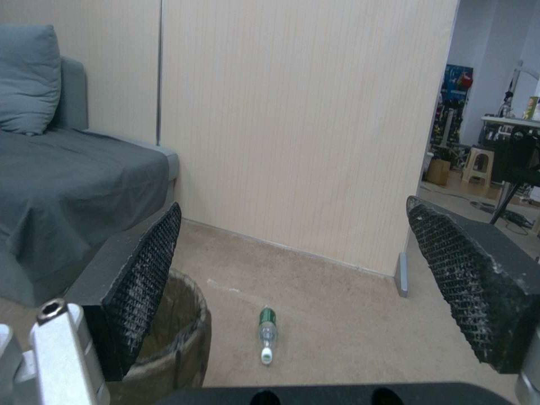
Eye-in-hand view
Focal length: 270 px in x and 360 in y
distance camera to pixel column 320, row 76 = 1.23 metres
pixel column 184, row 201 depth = 1.51 metres
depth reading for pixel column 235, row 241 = 1.39 metres
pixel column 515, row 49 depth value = 5.22 metres
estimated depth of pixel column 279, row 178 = 1.37 metres
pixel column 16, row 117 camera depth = 1.18 metres
